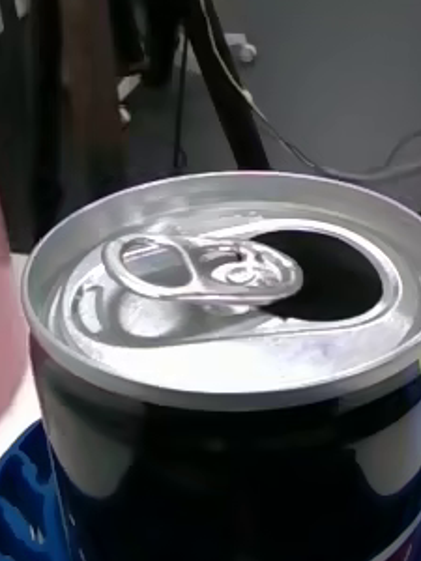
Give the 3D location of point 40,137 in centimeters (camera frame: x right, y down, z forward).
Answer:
(-22.6, -19.1, 96.9)

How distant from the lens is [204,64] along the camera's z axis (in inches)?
30.98

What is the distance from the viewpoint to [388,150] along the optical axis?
2.18 meters

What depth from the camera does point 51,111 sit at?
3.055 feet

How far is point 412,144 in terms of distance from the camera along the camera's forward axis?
219.2cm

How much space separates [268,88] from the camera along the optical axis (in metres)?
2.56

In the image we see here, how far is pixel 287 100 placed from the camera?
2.47m

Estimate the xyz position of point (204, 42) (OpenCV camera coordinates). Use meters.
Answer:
(-0.006, -0.258, 0.768)

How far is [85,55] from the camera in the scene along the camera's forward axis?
25.61 inches

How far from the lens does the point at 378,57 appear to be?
272.3 cm

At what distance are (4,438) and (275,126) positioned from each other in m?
2.11

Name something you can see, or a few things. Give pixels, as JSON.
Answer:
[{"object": "can", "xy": [246, 393]}]
